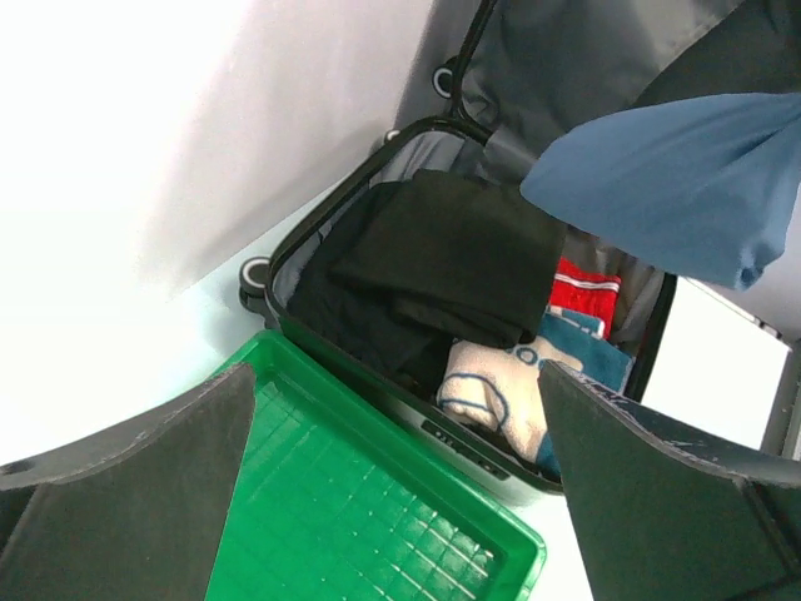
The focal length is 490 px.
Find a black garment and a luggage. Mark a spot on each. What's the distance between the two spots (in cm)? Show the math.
Black garment: at (463, 253), depth ≈ 56.1 cm
Luggage: at (541, 68), depth ≈ 67.1 cm
Offset across the image ≈ 29.5 cm
Depth offset = 67.1 - 56.1 = 11.0 cm
Total distance = √(offset across the image² + depth offset²) = √(29.5² + 11.0²) = 31.5 cm
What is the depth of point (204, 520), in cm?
10.9
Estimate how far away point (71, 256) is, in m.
0.426
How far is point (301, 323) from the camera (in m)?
0.475
